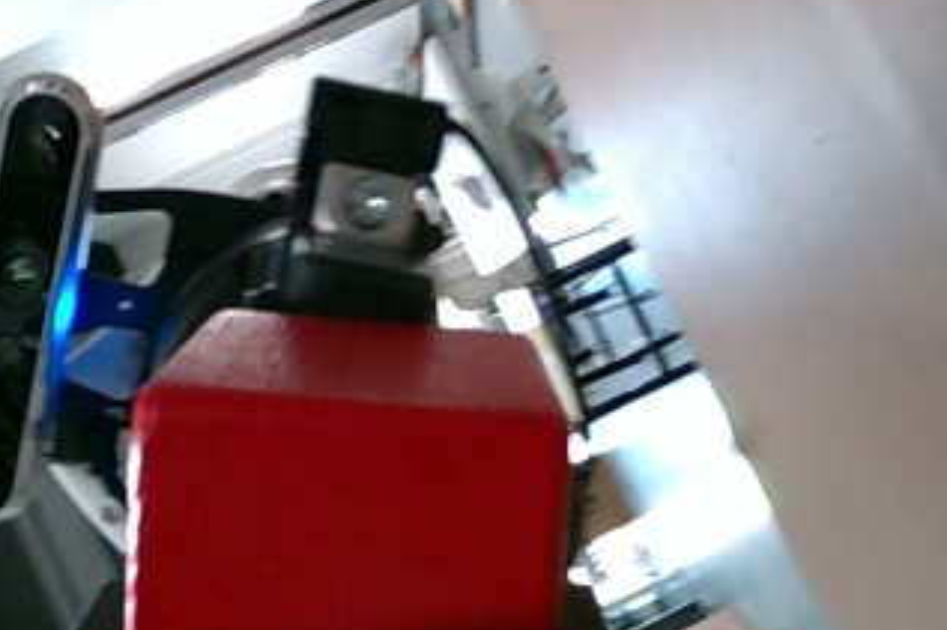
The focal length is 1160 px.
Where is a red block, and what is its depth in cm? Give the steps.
Location: (348, 482)
Edge pixels: (131, 547), (560, 578)
Size in pixels = √((560 − 131)² + (578 − 547)²) = 430 px
Real size ≈ 5.0 cm
Distance from the camera = focal length × real size / size in pixels = 1160 × 5.0 / 430 = 13.5 cm
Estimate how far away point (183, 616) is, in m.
0.135
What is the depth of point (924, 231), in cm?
63.6
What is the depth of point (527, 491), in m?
0.133
